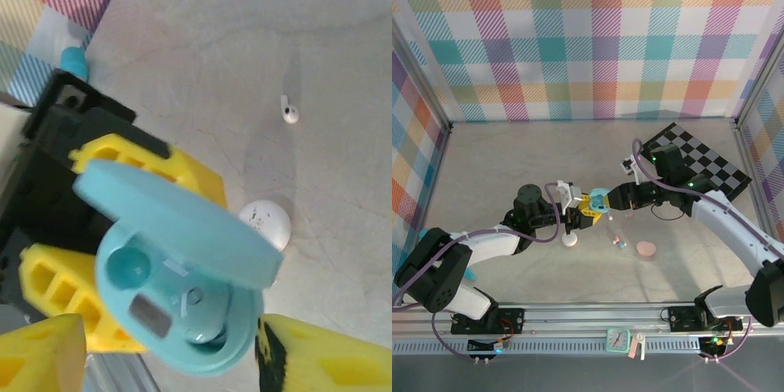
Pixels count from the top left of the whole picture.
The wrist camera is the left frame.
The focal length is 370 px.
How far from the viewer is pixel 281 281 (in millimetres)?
313

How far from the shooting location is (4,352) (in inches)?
2.69

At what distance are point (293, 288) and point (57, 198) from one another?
21.2cm

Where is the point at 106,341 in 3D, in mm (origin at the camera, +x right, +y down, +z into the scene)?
(-31, 50, 127)

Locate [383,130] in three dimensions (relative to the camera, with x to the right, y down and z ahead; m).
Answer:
(0.138, -0.049, 0.287)

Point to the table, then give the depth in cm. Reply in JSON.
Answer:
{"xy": [358, 154], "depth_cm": 29.5}

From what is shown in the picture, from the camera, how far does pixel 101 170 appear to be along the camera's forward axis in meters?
0.09

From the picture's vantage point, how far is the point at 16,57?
61.9 centimetres

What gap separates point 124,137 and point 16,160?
0.182ft

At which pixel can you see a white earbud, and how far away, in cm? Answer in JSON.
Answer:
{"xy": [290, 109], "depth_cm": 32.7}

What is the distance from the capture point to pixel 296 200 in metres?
0.32

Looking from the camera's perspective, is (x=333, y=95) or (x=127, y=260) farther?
(x=333, y=95)

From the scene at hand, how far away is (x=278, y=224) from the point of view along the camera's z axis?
0.31 m

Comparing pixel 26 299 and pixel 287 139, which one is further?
pixel 287 139

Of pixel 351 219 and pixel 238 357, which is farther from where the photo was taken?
pixel 351 219

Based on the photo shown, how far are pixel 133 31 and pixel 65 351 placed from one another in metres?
0.55

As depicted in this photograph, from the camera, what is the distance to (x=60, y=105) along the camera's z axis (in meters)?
0.15

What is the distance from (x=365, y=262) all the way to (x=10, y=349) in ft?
0.85

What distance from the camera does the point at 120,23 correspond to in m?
0.57
